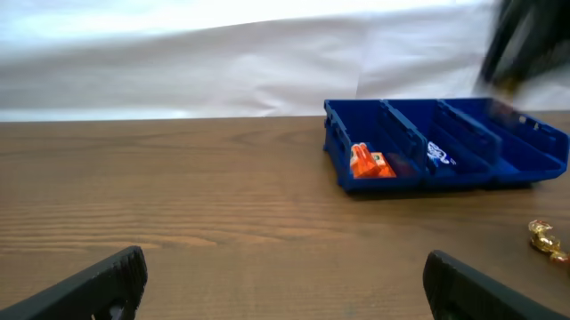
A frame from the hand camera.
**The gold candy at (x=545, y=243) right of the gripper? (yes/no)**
Yes

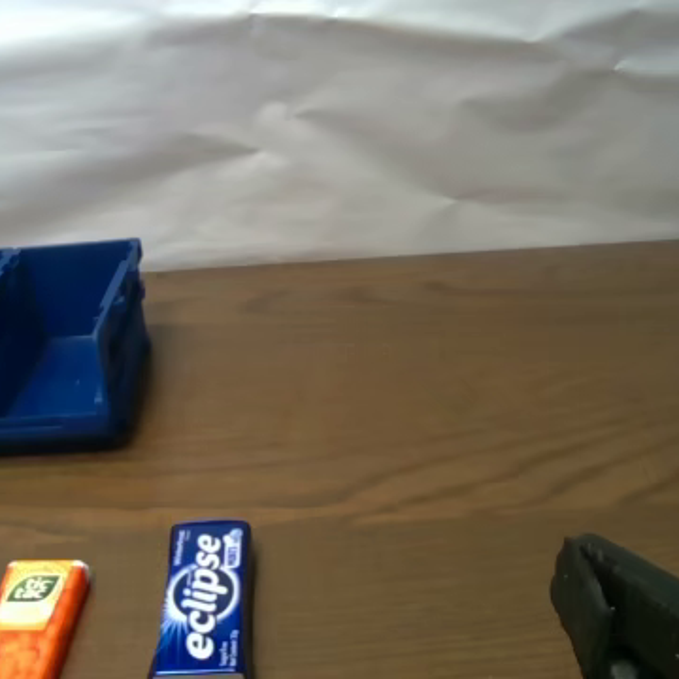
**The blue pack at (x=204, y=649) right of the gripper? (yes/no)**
No

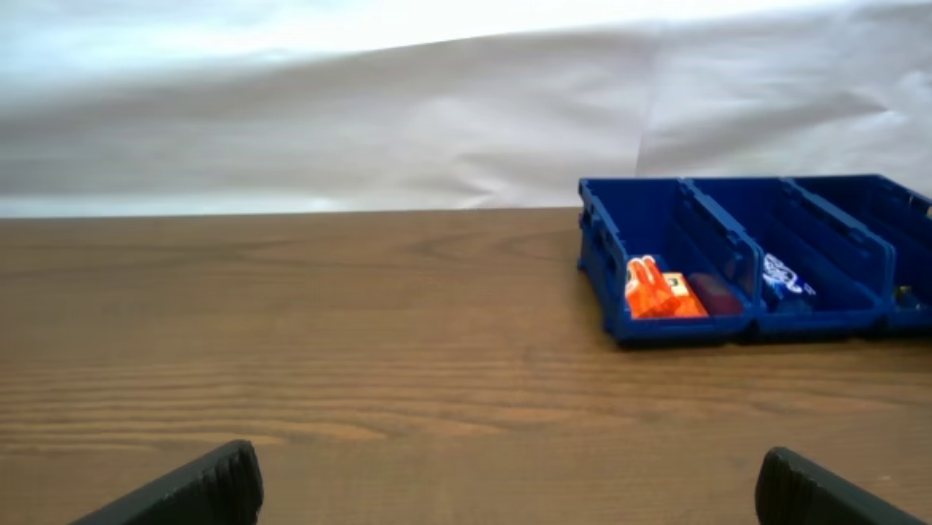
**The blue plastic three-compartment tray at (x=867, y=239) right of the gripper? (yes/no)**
Yes

